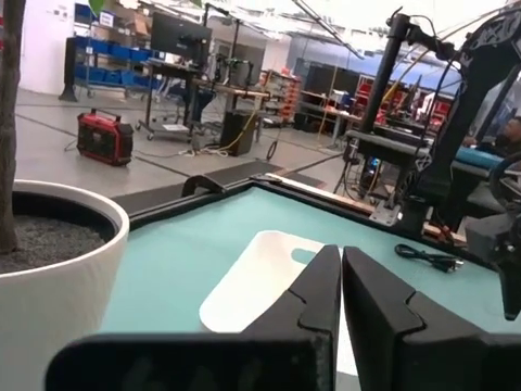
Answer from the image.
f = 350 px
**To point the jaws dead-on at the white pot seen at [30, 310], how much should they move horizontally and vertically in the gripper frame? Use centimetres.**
Left by 14.3 centimeters; down by 5.1 centimeters

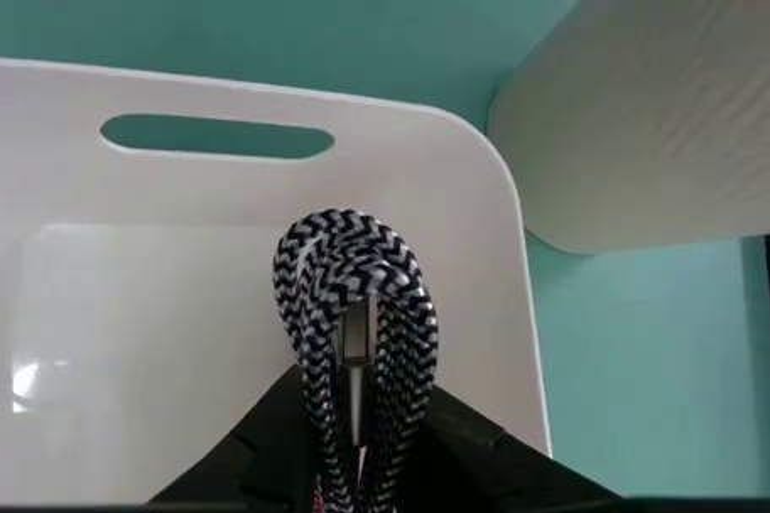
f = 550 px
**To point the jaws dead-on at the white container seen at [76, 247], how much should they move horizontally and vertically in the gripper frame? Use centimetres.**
Left by 8.6 centimeters; up by 0.9 centimeters

